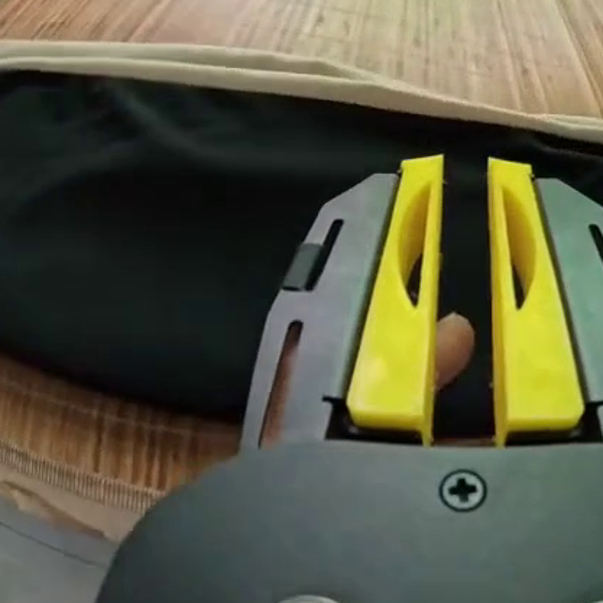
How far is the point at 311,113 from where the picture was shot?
0.948 ft

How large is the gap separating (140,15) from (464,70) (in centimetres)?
35.3

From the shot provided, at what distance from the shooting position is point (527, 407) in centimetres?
6.2

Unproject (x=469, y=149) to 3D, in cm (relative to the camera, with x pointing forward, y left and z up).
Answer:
(28.0, -12.7, 11.6)

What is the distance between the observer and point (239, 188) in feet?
0.88

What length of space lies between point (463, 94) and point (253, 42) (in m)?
0.21

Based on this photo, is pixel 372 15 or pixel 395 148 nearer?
pixel 395 148

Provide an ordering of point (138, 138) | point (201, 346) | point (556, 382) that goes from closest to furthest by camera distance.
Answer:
point (556, 382), point (201, 346), point (138, 138)

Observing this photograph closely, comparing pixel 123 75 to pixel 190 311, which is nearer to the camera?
pixel 190 311

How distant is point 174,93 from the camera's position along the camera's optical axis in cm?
29.7

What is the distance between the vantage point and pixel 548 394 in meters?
0.06

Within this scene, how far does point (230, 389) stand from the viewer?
0.23 m

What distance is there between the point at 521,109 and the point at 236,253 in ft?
1.03

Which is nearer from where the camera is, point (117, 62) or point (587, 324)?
point (587, 324)

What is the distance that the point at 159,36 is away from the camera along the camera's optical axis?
1.130ft

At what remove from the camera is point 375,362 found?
76mm

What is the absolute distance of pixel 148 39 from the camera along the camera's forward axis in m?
0.34

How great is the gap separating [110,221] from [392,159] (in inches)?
7.80

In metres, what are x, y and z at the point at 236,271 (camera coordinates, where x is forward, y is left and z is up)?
(0.251, 0.039, 0.017)

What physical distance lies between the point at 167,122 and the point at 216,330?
15.9 cm

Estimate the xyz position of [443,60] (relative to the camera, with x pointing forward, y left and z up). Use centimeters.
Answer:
(35.3, -13.6, 24.9)

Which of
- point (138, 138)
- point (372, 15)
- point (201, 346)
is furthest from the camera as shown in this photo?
point (372, 15)

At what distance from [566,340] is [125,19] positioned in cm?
46.7
